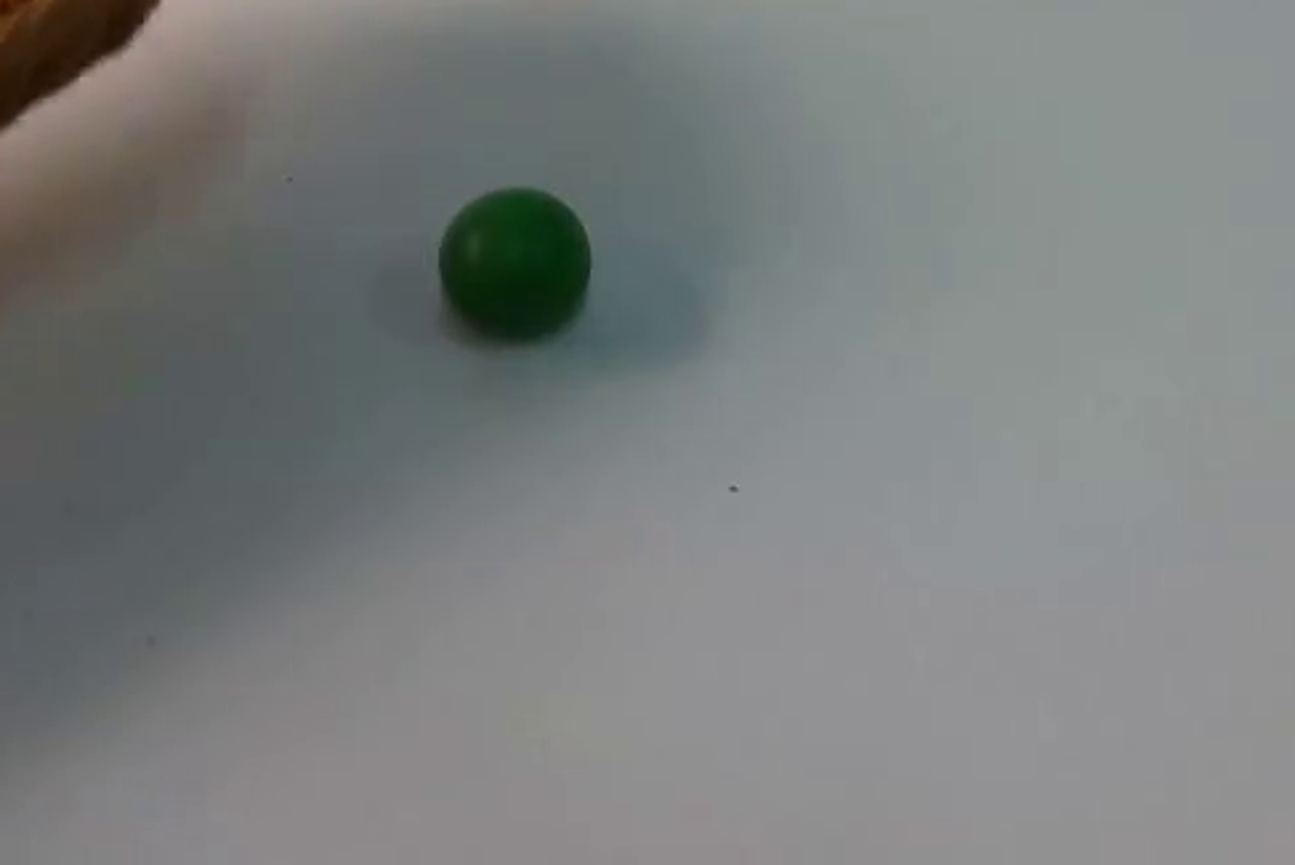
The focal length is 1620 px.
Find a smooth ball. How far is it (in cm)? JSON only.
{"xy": [517, 251], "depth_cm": 47.7}
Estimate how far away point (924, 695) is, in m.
0.418
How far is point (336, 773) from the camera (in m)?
0.404
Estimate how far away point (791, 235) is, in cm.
52.7
